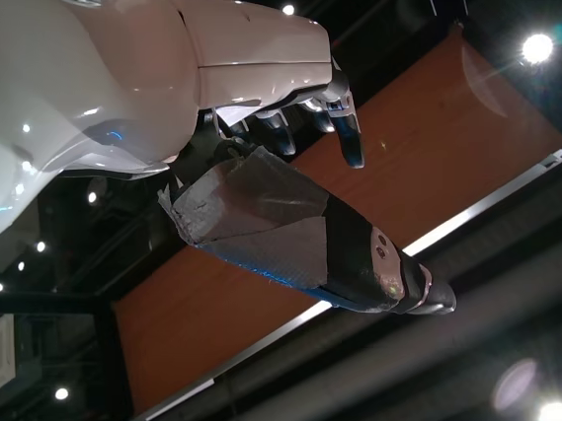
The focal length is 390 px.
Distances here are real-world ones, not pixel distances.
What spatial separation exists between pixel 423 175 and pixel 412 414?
254.0 cm

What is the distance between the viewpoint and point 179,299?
820mm

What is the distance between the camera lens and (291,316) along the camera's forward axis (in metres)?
0.654

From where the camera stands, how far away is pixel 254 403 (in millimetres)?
3259

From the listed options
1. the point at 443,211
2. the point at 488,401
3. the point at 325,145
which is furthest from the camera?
the point at 488,401

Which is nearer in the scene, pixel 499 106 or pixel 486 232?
pixel 499 106

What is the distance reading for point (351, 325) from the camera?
9.805 ft

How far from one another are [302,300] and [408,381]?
2400 millimetres

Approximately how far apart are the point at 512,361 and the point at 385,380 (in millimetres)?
820

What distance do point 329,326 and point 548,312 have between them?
1.481m

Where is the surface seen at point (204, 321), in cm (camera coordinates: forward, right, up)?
(76.3, -14.7, -21.6)

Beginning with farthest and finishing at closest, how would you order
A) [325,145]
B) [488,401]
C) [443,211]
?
1. [488,401]
2. [325,145]
3. [443,211]

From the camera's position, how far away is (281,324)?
661 mm

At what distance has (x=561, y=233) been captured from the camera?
240.2cm

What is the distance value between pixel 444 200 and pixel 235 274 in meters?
0.399

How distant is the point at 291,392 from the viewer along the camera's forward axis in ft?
10.199

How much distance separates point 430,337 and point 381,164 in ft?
7.790

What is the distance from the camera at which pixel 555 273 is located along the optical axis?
2.353 metres

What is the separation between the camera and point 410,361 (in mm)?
2681

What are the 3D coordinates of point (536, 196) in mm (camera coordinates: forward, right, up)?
(2554, 1697, 91)

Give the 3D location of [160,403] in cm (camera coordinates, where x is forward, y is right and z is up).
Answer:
(77.1, -23.6, -37.9)

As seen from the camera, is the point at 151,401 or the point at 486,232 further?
the point at 486,232

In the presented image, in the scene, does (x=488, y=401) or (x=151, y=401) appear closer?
(x=151, y=401)
